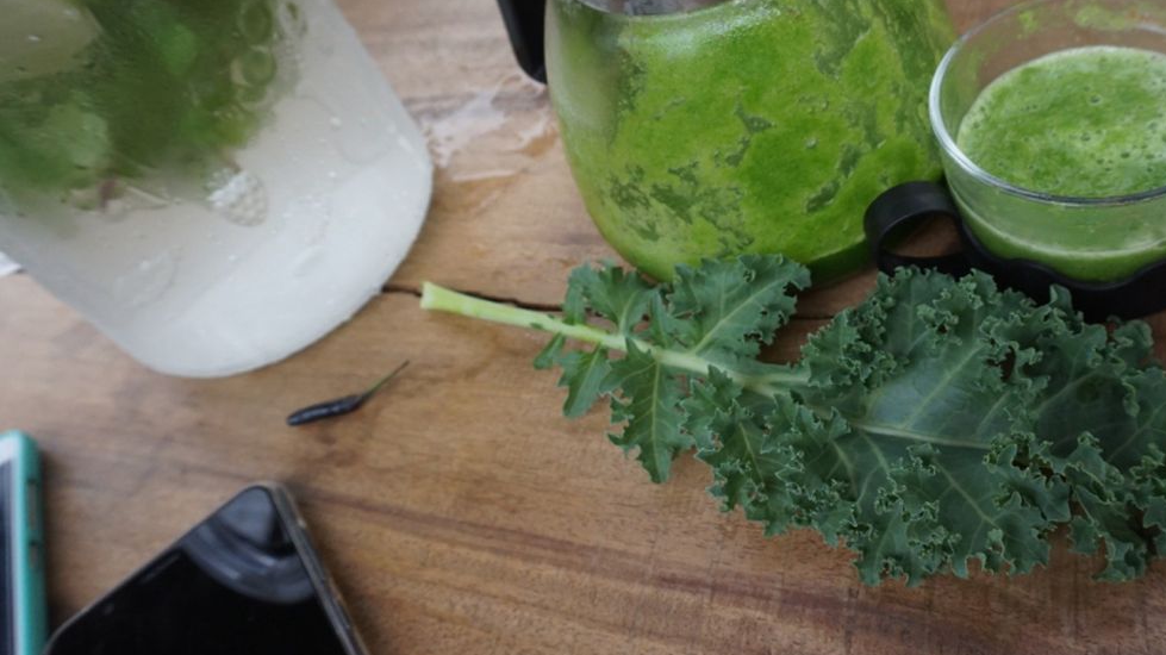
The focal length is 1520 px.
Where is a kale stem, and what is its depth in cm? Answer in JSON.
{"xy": [596, 338], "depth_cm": 43.0}
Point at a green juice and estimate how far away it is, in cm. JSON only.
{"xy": [758, 105], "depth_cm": 39.4}
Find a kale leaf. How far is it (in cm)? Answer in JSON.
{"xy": [891, 417], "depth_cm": 38.5}
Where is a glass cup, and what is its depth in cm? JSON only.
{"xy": [1101, 218], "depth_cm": 38.0}
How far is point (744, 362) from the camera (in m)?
0.41
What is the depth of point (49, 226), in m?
0.42
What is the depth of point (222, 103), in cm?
43.2
